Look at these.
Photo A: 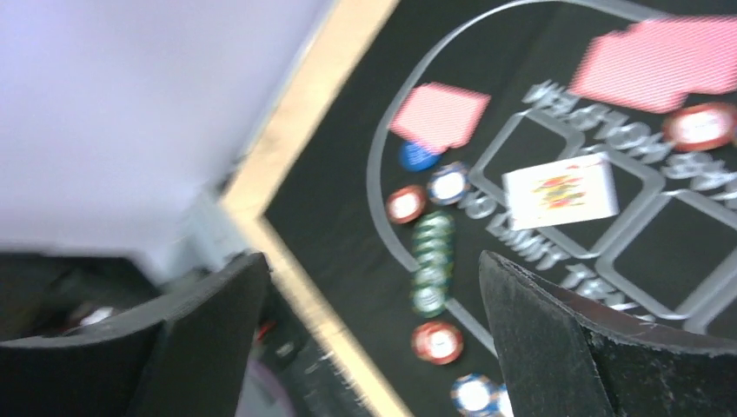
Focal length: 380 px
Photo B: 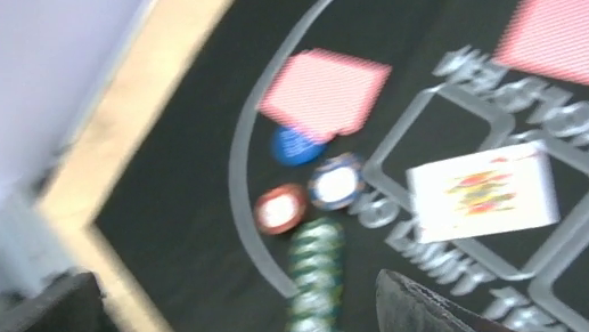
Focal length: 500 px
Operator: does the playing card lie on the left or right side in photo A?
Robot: right
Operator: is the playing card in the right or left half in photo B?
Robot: right
